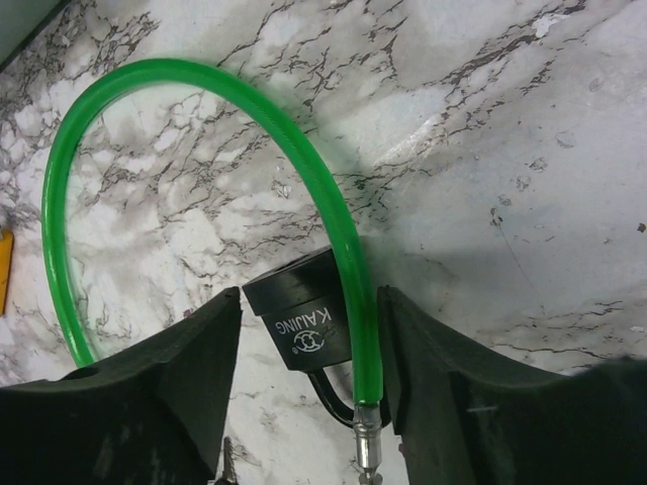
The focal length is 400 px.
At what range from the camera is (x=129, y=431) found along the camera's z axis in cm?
6.7

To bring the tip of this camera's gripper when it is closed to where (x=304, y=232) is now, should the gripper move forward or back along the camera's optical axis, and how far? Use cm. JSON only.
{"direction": "forward", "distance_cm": 4.5}

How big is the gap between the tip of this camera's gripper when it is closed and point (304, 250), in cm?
5.1

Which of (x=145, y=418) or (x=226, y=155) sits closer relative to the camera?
(x=145, y=418)

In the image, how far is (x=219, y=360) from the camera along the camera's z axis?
0.387 feet

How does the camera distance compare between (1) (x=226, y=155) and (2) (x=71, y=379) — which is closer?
(2) (x=71, y=379)

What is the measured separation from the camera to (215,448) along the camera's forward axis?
11.5cm

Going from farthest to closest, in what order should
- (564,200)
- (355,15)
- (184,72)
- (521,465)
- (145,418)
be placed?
(184,72) → (355,15) → (564,200) → (145,418) → (521,465)

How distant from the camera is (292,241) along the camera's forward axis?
0.654 feet

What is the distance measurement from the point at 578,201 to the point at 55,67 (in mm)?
323

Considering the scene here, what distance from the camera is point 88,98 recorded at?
245 mm

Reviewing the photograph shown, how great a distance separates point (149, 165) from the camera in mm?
242

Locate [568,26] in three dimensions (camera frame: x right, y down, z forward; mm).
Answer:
(77, -70, 125)

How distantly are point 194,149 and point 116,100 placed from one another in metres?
0.072

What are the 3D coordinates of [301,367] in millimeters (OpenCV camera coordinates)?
(-12, 57, 184)

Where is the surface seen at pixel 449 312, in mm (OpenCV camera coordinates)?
(51, 28, 166)

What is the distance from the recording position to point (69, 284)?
324 mm

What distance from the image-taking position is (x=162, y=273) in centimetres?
25.9

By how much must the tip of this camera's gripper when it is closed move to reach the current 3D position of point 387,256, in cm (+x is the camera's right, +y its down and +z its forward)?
(3.3, -1.5, 2.6)

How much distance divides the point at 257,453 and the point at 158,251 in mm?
145

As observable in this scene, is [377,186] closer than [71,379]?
No

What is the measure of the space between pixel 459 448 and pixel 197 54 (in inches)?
8.33

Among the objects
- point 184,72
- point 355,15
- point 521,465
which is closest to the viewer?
point 521,465

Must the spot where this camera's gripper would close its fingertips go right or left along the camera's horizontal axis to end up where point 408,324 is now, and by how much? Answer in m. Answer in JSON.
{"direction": "right", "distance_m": 0.027}

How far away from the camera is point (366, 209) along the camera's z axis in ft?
0.573

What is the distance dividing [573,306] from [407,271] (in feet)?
0.206
